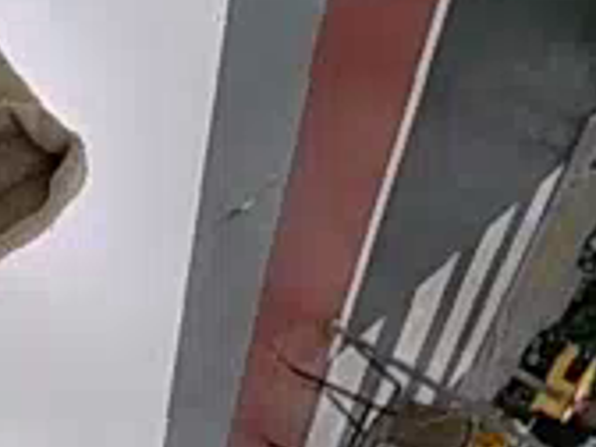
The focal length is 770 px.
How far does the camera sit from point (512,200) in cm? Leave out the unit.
576
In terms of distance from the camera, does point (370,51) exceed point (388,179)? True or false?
false
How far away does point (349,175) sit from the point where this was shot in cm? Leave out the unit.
327
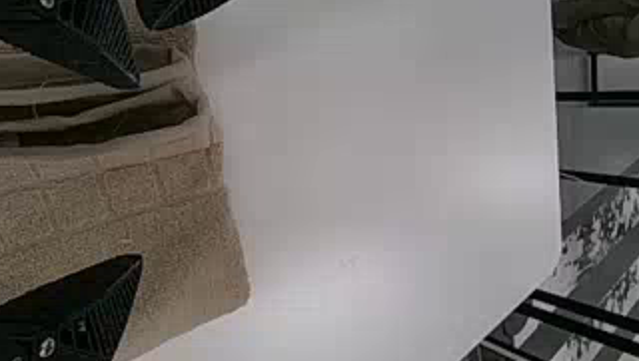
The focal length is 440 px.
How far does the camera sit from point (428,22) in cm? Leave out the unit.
44
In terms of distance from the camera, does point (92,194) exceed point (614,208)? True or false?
false
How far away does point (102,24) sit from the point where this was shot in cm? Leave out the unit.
16
